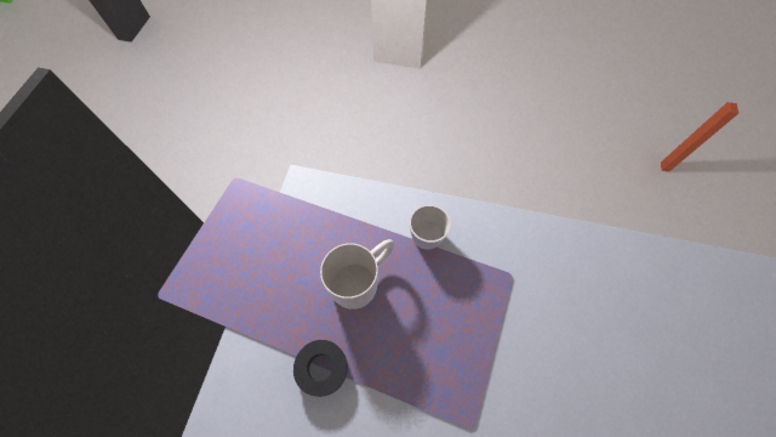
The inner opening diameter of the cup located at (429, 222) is 53 mm.
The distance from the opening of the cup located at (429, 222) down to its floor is 39 mm.
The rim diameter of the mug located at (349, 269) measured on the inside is 67 mm.
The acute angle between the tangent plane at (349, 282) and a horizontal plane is 0°.
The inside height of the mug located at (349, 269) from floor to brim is 68 mm.
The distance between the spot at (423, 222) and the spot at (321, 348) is 227 mm.
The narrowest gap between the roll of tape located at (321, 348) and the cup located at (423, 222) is 172 mm.
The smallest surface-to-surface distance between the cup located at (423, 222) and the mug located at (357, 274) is 29 mm.
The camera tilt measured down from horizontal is 64°.
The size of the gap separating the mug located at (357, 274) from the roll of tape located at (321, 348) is 47 mm.
